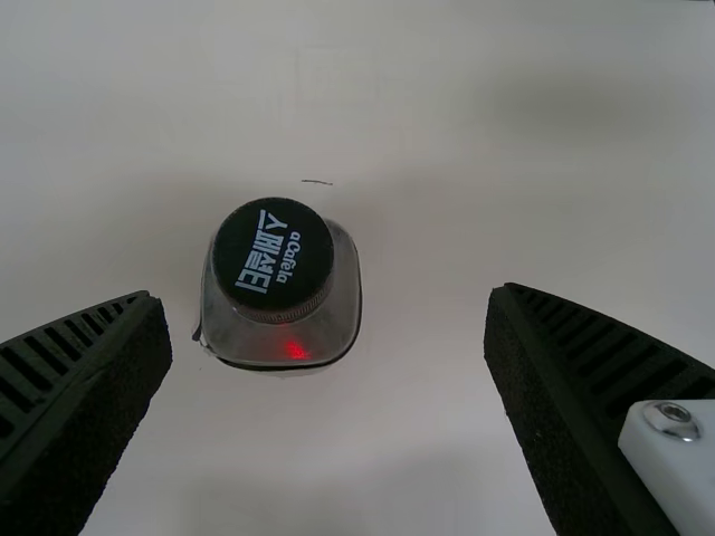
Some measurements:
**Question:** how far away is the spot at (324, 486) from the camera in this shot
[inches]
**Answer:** about 10.7 inches

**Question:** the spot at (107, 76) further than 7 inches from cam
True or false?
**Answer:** true

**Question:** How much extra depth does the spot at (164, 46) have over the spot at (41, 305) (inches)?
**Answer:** about 2.4 inches

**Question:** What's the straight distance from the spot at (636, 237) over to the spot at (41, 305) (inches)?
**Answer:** about 17.1 inches

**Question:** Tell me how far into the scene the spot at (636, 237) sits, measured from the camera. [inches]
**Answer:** about 13.5 inches

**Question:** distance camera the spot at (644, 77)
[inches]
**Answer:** about 15.3 inches

